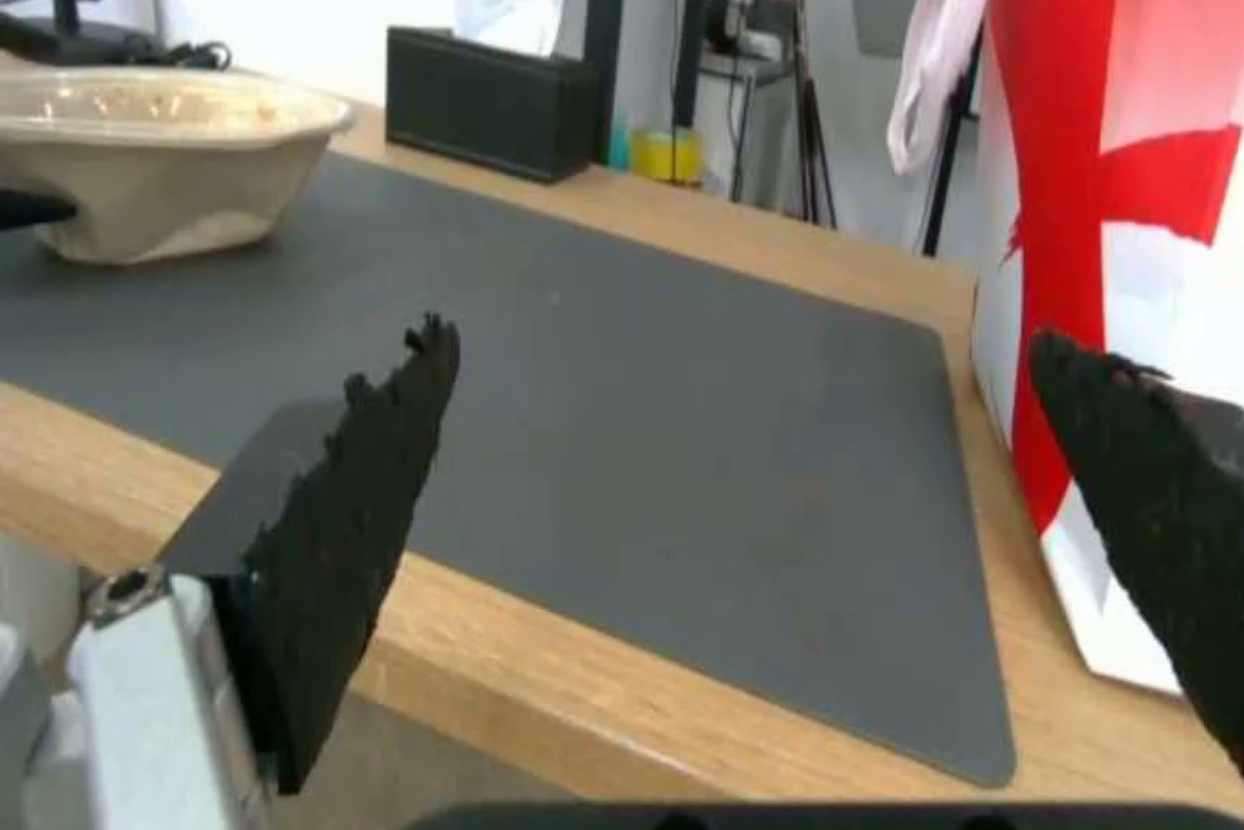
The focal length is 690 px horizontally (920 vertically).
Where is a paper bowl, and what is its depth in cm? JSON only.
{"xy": [174, 159], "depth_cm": 40.2}
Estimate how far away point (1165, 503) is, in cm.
9.5
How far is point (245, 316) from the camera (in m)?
0.404
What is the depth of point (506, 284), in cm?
50.7
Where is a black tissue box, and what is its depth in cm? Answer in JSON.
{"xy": [503, 109], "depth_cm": 75.6}
